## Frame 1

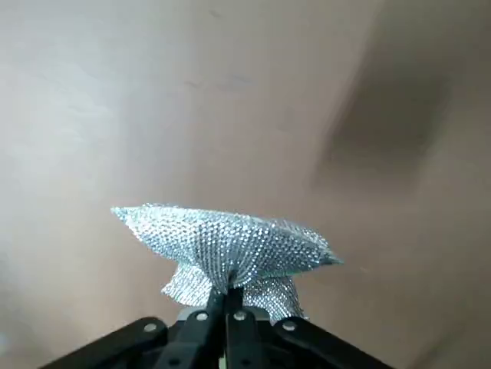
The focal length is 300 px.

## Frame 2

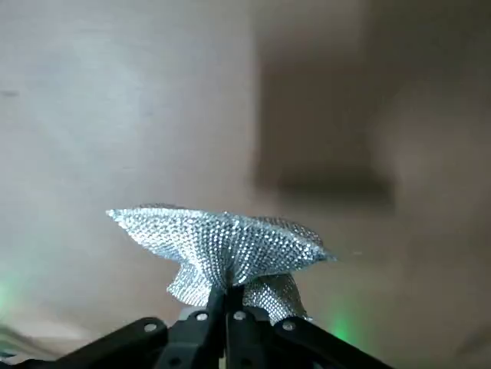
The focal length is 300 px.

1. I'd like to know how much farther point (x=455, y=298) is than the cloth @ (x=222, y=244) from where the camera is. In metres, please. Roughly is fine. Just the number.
0.15
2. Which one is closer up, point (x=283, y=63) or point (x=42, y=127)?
point (x=283, y=63)
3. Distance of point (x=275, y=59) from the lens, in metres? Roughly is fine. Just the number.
0.14
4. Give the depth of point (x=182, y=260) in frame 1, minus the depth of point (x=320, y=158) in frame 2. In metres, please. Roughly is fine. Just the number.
-0.04
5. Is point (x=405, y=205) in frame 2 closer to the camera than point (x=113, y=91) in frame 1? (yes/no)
Yes
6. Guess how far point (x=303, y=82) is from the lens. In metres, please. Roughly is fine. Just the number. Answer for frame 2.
0.15
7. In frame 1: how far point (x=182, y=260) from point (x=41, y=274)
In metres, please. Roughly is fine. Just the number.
0.37
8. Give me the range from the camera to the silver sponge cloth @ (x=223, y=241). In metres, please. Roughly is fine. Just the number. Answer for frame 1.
0.13
